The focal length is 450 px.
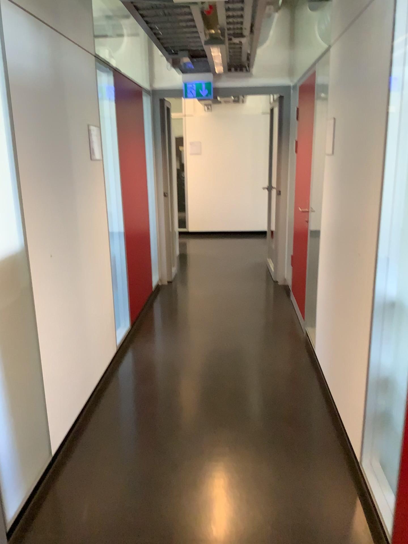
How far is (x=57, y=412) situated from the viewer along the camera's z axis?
7.68 ft

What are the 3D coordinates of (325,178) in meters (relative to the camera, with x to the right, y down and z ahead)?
(0.89, -0.64, 3.29)

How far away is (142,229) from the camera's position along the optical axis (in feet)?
15.2

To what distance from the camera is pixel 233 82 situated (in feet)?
16.0

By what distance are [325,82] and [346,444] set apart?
86.4 inches

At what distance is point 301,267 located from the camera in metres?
3.82

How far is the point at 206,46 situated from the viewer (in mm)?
3518

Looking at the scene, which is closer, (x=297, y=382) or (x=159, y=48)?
(x=297, y=382)

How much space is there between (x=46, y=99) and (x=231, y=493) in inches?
81.3

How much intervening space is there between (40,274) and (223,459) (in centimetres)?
130

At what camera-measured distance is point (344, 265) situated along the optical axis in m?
2.36

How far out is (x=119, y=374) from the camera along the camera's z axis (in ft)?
10.5

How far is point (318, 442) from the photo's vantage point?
243cm

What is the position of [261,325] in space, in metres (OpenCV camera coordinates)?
(0.52, 0.53, 4.05)

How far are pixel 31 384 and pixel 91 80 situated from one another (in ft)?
6.24

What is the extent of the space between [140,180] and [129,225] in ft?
2.16

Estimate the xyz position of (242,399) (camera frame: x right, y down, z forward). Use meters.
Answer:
(0.25, 0.84, 2.85)

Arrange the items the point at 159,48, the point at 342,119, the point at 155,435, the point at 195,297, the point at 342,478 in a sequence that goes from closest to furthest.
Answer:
the point at 342,478, the point at 342,119, the point at 155,435, the point at 159,48, the point at 195,297

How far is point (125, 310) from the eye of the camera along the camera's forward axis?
3932 millimetres

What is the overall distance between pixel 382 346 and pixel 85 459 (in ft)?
5.16

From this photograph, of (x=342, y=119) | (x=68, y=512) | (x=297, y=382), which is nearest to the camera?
(x=68, y=512)

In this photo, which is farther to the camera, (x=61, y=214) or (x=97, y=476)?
(x=61, y=214)

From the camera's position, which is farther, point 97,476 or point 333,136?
point 333,136
